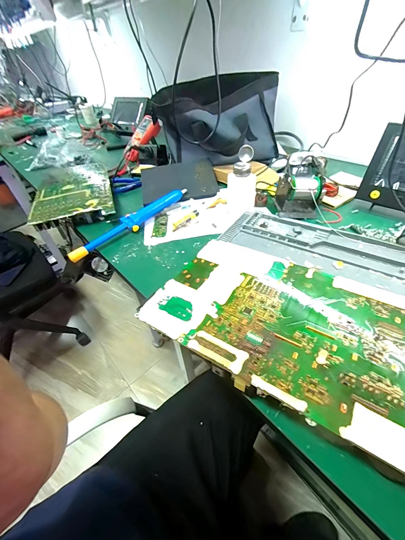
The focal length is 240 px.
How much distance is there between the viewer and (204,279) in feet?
1.21

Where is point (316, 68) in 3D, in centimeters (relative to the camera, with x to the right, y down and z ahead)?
(36.2, -63.9, 75.7)

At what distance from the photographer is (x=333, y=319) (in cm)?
29.9

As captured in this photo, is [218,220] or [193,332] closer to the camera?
[193,332]

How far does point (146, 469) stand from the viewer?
390 millimetres

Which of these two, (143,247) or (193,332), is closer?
(193,332)

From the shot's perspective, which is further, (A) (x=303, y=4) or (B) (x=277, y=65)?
(B) (x=277, y=65)

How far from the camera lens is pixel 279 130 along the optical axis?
89.8cm

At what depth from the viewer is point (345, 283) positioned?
33.9 cm

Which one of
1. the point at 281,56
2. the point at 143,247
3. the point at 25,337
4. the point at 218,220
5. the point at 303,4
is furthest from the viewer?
the point at 25,337

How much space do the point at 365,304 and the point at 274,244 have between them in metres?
0.20

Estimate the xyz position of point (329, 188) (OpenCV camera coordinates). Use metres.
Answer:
(0.310, -0.199, 0.581)

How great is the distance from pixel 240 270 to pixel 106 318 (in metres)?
1.40

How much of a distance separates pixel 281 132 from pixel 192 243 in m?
0.68

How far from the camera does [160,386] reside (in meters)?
1.10

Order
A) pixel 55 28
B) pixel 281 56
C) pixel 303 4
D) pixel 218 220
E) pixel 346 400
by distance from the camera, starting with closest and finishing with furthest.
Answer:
pixel 346 400 → pixel 218 220 → pixel 303 4 → pixel 281 56 → pixel 55 28

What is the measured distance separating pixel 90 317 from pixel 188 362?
0.92 m

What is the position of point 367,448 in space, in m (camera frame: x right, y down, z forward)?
(0.139, 0.150, 0.201)

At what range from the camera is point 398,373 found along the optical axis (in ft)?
0.81

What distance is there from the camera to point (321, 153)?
2.439 ft

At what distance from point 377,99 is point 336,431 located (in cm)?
79.4

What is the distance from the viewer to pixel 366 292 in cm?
32.7

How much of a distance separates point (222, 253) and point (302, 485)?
33.43 inches
